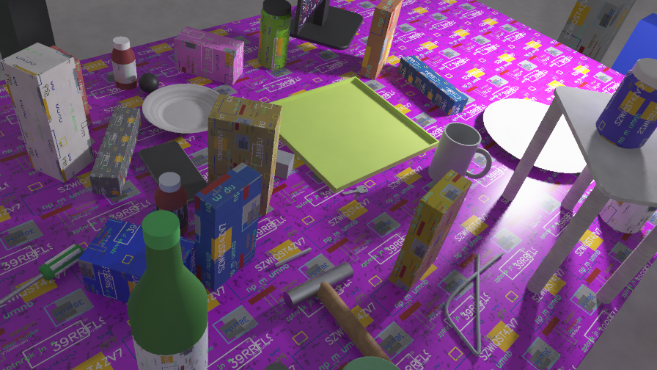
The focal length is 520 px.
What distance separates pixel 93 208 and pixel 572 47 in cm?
203.9

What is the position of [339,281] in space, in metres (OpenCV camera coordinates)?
(0.016, 0.144, 0.769)

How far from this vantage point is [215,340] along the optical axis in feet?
2.263

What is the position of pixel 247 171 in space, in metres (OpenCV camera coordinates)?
(-0.107, -0.018, 0.683)

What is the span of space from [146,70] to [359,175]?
0.526m

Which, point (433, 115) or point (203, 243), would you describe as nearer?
point (203, 243)

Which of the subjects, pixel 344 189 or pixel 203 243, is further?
pixel 344 189

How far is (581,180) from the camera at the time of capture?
0.956 meters

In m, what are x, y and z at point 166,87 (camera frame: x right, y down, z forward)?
(-0.329, -0.197, 1.048)

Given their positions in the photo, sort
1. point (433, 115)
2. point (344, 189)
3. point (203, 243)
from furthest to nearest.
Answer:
point (433, 115), point (344, 189), point (203, 243)

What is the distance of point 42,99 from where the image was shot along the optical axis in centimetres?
73.7

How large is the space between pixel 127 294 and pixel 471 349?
48.4 cm

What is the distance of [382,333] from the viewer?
0.737m

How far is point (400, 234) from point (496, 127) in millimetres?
426

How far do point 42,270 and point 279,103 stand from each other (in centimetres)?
56.6

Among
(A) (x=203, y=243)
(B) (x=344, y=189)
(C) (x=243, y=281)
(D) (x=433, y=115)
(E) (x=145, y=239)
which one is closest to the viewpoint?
(E) (x=145, y=239)

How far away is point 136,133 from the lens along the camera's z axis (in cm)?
94.6

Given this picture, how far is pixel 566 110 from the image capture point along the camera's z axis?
2.639 feet

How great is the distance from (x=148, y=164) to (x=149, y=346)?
463 mm

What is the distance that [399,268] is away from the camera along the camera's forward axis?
0.778 m

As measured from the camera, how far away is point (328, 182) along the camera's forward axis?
0.937m

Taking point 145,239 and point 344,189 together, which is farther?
point 344,189

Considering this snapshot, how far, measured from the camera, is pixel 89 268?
0.672 meters
